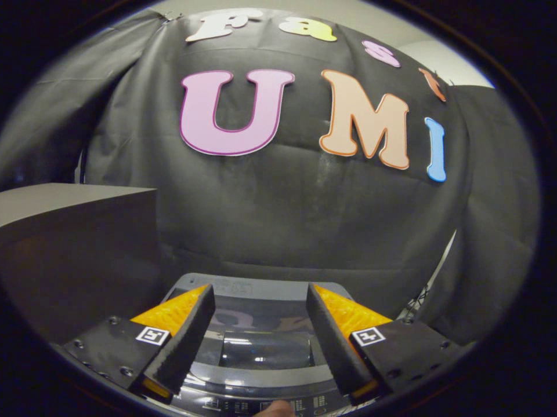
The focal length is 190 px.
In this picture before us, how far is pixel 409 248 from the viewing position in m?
0.504

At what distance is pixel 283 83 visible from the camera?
36.7 centimetres

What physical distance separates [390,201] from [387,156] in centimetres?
14.2

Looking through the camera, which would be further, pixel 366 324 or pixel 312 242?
pixel 312 242

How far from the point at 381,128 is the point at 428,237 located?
447 millimetres

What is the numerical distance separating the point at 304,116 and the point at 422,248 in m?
0.613

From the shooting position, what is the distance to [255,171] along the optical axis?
410 millimetres

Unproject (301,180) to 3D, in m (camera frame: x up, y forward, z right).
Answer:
(0.073, 0.421, 0.052)

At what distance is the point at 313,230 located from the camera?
450mm

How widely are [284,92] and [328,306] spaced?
0.477m

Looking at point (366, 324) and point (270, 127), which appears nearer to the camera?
point (366, 324)

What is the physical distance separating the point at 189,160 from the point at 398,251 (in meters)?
0.658

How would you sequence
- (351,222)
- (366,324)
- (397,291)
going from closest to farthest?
(366,324), (351,222), (397,291)

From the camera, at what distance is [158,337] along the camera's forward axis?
0.054 meters

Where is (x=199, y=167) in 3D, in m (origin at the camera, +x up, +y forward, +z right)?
(0.110, 0.399, -0.178)

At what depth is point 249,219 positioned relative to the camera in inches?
16.93

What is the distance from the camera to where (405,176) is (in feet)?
1.483

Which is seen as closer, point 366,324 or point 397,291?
point 366,324

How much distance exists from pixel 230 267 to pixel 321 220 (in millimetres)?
268

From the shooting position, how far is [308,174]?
0.420m

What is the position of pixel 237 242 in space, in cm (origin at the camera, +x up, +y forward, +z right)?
(-9.4, 43.9, -9.8)

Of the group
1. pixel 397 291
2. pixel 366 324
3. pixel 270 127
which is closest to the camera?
pixel 366 324

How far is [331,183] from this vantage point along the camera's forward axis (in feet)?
1.409
